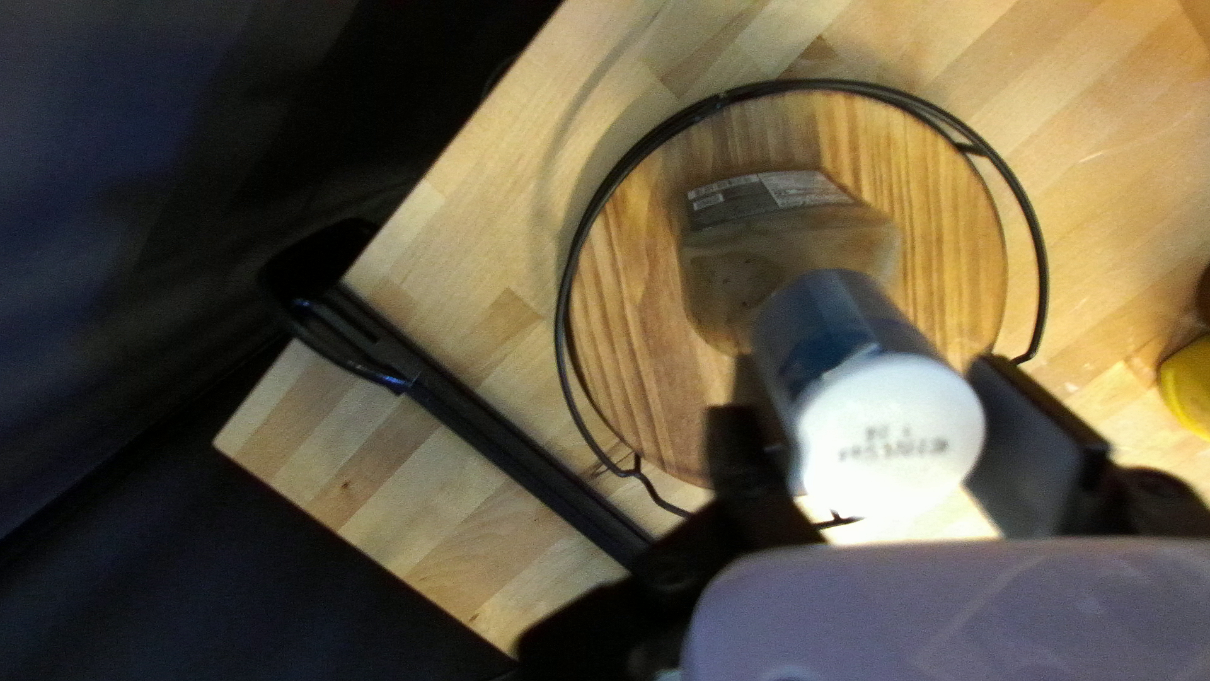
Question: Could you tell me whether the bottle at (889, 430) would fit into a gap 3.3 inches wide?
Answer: yes

